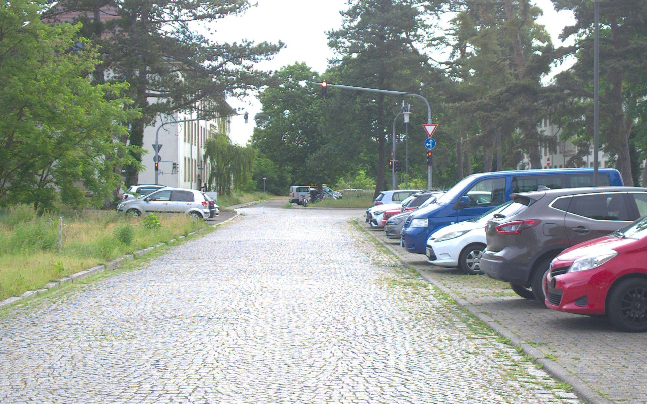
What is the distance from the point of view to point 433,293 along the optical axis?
1811 centimetres

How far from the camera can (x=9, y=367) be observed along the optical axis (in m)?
9.96

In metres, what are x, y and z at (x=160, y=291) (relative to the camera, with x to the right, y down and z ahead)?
(-2.39, 1.38, 17.17)

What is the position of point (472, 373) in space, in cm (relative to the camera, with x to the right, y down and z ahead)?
(129, 149, 987)

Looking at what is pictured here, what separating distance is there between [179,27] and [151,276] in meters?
50.7

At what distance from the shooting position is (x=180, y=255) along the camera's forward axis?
26658mm

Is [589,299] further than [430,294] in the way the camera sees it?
No

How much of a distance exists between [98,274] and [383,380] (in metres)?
12.3

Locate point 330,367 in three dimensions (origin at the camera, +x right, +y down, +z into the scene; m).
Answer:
(0.08, 1.45, 9.89)

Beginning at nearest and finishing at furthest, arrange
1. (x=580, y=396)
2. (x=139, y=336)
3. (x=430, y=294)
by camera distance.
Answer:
(x=580, y=396), (x=139, y=336), (x=430, y=294)

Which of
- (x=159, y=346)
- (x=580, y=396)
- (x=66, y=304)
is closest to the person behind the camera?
(x=580, y=396)

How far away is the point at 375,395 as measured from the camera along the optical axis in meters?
8.49

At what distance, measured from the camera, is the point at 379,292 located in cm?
1732

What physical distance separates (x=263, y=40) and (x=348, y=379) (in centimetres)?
6016

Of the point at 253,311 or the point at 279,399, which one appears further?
the point at 253,311

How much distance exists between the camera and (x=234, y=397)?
845cm

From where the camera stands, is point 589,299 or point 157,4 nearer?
point 589,299

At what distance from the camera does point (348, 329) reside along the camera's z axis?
12.5 meters

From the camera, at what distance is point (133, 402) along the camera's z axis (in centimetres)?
818

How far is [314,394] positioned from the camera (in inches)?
337

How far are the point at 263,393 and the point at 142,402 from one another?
0.94m

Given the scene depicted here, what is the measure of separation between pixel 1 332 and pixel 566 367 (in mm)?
6181

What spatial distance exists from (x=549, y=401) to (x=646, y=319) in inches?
159
